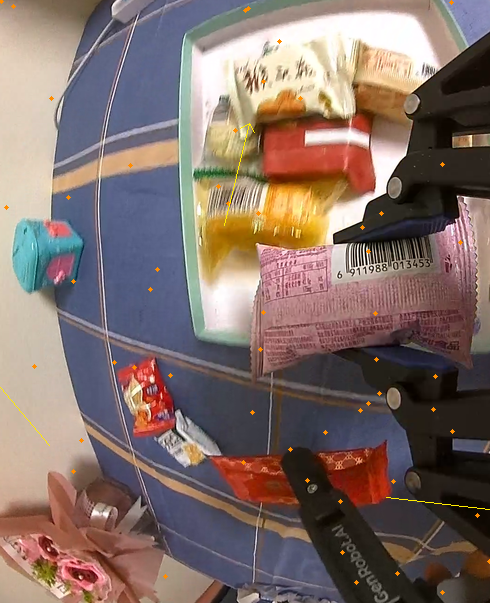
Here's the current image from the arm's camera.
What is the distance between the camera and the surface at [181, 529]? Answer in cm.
41.2
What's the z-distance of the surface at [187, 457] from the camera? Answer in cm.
29.2
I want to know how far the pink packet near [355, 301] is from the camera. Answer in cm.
9.2
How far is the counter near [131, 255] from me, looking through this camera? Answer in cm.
28.9
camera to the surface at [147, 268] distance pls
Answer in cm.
28.2
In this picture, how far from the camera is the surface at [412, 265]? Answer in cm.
8.3
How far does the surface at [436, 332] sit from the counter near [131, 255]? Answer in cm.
28.6
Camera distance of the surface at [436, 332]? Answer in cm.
8.2
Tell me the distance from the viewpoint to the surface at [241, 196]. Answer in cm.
17.1
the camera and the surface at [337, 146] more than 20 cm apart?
No.
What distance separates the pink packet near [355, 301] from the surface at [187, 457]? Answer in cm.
28.8
